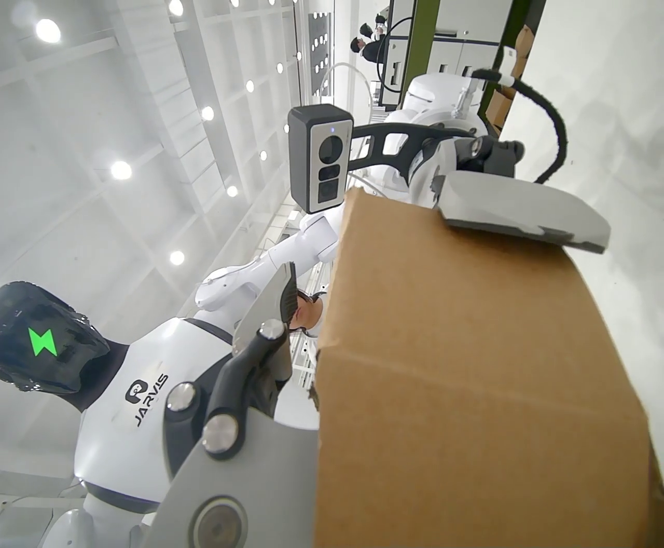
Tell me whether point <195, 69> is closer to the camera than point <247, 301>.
Nope.
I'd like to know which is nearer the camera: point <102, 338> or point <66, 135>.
Point <102, 338>.
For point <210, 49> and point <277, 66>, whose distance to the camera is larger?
Point <277, 66>.
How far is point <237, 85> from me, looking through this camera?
4.40 meters.
